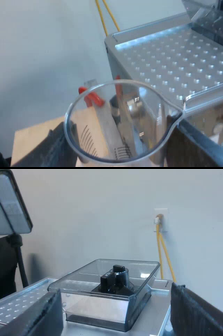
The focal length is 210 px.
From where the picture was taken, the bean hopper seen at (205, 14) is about 35 cm away.
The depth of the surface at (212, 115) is 26 cm.
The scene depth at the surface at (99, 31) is 114 cm.
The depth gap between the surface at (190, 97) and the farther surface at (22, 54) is 85 cm.
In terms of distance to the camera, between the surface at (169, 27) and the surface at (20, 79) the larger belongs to the surface at (20, 79).
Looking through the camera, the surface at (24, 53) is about 109 cm away.
